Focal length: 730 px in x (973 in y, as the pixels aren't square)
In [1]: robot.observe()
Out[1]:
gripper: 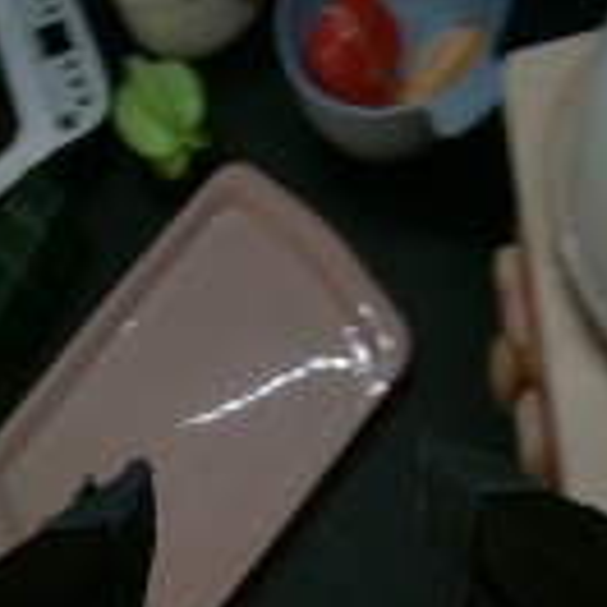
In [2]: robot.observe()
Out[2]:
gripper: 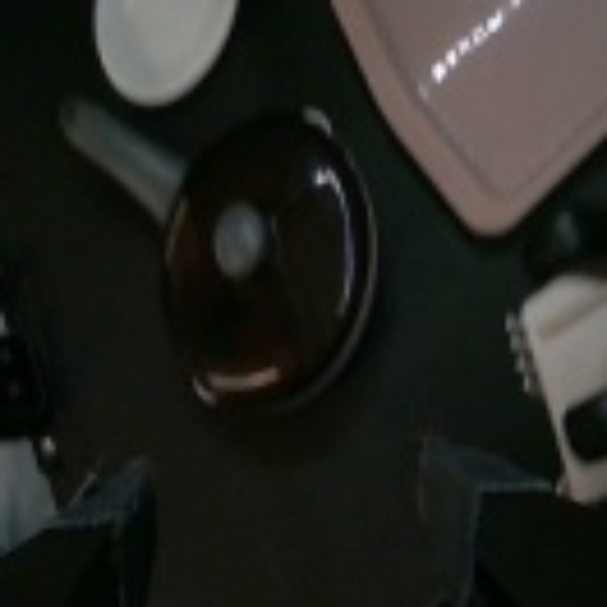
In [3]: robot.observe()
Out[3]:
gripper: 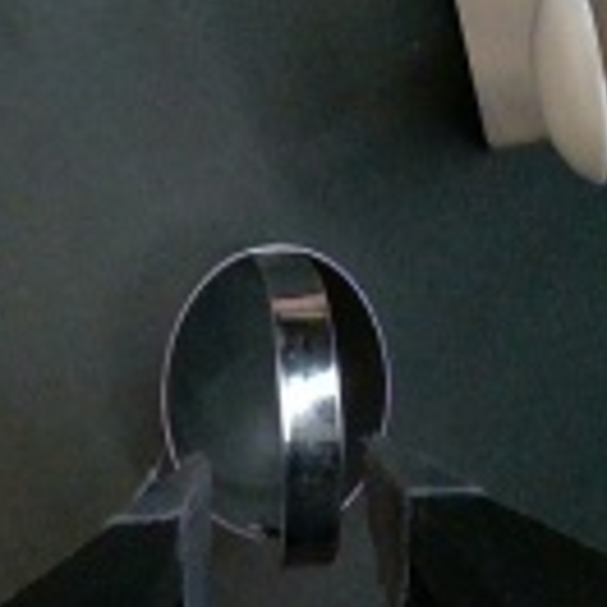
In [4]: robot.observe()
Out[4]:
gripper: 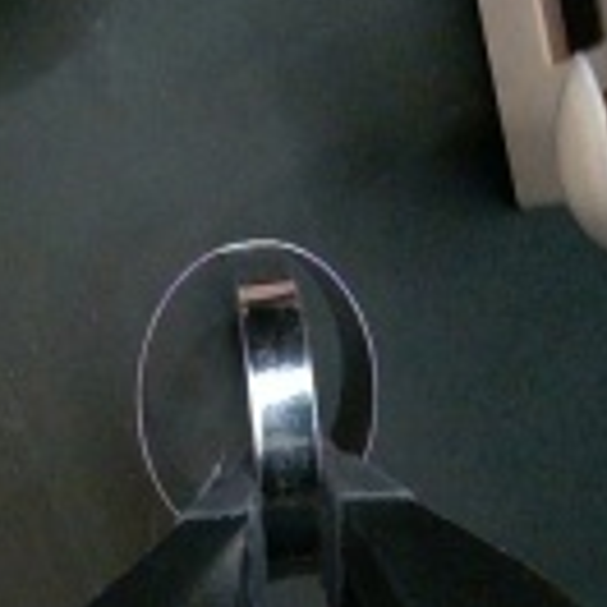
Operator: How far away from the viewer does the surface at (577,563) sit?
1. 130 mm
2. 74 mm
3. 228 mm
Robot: 3. 228 mm
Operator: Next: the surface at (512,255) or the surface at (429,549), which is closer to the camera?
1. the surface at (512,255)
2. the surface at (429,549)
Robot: 2. the surface at (429,549)
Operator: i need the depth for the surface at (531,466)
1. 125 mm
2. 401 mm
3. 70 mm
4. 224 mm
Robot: 4. 224 mm
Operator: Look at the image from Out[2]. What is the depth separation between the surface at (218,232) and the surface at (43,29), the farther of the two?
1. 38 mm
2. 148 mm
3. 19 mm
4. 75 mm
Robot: 2. 148 mm
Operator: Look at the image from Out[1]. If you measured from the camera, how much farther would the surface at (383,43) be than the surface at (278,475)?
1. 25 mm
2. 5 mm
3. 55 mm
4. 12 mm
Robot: 3. 55 mm
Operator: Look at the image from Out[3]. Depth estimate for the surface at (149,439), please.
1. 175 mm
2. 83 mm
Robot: 1. 175 mm
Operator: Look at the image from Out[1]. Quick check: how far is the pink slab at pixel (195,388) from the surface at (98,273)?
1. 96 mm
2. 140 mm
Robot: 1. 96 mm
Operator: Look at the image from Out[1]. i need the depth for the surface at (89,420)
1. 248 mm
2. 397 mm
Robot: 2. 397 mm
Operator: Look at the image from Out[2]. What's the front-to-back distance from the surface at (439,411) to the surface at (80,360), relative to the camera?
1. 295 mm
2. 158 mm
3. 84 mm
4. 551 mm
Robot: 3. 84 mm
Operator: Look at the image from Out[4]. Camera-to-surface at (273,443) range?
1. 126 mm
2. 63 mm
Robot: 1. 126 mm
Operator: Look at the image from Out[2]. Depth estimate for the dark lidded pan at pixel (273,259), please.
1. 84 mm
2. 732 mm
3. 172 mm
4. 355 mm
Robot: 4. 355 mm
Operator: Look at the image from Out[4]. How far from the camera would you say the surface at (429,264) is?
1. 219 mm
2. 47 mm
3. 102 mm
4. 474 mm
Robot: 1. 219 mm
